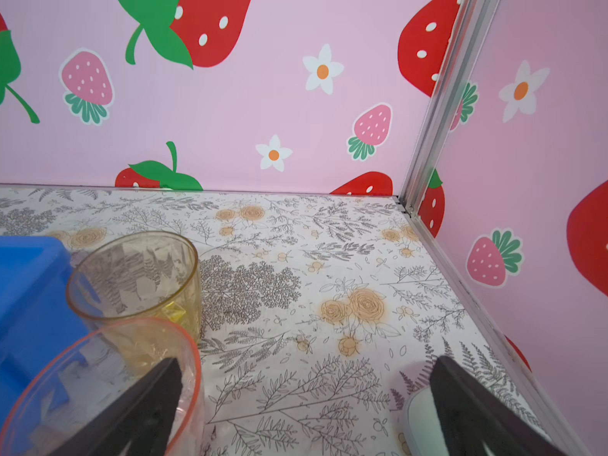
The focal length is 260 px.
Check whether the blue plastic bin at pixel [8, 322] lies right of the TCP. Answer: no
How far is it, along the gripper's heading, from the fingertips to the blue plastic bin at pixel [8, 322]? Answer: 2.0 inches
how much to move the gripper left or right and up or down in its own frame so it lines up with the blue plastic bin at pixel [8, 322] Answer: left: 6.7 inches and down: 1.1 inches
